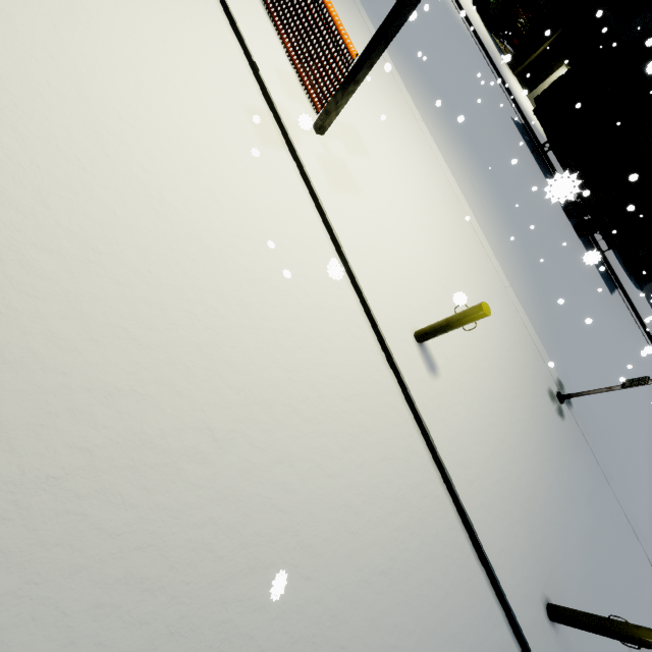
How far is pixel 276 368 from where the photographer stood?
3646 mm

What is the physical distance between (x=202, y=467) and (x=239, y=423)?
50cm

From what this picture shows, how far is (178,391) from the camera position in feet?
9.73

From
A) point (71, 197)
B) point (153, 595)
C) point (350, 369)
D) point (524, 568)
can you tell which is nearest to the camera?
point (153, 595)

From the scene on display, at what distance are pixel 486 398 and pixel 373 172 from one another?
15.3 feet

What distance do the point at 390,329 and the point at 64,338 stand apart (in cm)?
378

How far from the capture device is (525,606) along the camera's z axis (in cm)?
440

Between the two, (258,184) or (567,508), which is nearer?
(258,184)

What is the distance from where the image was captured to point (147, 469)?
2.63m

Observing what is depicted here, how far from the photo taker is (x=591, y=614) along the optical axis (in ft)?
14.1

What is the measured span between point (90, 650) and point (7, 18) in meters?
5.58

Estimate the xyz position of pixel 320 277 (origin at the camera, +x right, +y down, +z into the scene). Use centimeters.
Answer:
(-8, -68, 458)

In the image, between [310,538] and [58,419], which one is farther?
[310,538]

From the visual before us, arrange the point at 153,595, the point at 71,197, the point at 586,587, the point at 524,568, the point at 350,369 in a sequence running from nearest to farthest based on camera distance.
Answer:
the point at 153,595 < the point at 71,197 < the point at 350,369 < the point at 524,568 < the point at 586,587

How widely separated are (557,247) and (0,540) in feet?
56.6

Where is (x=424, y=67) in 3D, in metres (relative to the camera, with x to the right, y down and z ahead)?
(3.54, -9.30, 11.74)

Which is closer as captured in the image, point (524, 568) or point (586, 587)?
point (524, 568)

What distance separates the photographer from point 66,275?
2781 mm

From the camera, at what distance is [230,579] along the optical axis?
2.69m

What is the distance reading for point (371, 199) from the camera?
5.84m

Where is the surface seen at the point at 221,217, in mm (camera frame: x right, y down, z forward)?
(-1265, -1314, 3949)

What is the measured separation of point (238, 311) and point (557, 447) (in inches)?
273

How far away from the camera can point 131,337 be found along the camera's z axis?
115 inches
